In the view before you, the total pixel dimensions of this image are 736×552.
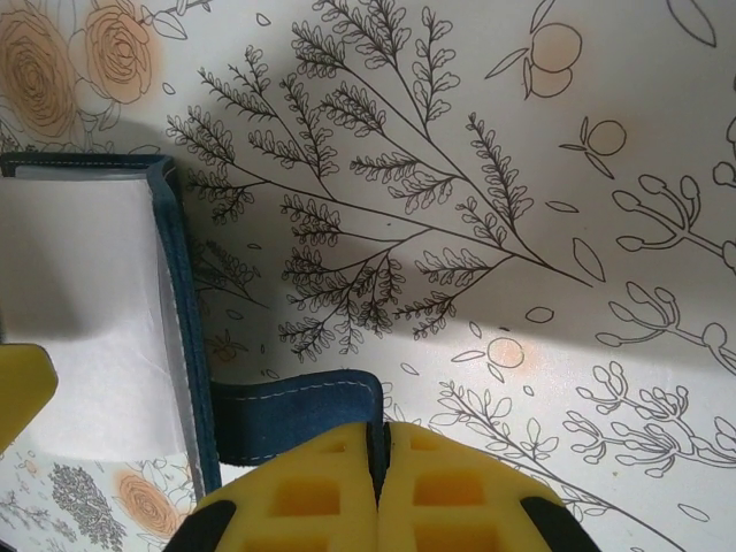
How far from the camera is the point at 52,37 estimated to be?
13.9cm

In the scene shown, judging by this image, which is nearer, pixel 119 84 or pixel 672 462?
pixel 672 462

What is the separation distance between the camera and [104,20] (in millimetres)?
129

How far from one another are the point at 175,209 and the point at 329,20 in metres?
0.065

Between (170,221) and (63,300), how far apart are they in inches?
1.88

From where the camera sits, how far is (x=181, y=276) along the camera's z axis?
5.06 inches

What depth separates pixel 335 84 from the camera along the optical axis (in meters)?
0.108

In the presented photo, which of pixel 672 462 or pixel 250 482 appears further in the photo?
pixel 672 462

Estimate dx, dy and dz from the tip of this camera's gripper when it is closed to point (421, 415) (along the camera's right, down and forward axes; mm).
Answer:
(13, 6, 38)

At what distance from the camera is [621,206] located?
0.092 meters

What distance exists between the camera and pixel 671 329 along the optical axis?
9.6 cm

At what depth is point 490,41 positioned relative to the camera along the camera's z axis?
91mm

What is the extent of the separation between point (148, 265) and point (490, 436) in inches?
4.27

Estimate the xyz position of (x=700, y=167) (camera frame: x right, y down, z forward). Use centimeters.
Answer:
(6.3, -2.1, 8.4)

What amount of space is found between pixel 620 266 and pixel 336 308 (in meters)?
0.074

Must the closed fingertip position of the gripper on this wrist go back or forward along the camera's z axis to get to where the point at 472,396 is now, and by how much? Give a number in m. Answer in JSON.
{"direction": "forward", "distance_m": 0.029}

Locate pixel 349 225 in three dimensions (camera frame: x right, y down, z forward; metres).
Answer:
(-0.006, -0.013, 0.120)

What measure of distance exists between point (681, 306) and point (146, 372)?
5.79 inches

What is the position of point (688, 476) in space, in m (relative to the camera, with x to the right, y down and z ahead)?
(0.076, 0.048, 0.106)

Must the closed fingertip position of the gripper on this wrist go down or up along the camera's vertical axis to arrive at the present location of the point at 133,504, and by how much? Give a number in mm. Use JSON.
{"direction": "down", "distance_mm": 80}

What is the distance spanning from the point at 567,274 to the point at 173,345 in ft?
0.368

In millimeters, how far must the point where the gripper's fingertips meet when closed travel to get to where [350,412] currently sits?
39

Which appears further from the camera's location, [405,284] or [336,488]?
[405,284]

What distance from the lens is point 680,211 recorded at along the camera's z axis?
0.290ft

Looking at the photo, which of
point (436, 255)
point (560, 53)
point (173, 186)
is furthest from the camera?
point (173, 186)

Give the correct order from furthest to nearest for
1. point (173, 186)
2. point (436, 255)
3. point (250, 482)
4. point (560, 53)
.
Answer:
1. point (173, 186)
2. point (436, 255)
3. point (560, 53)
4. point (250, 482)

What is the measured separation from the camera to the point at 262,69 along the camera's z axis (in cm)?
11.4
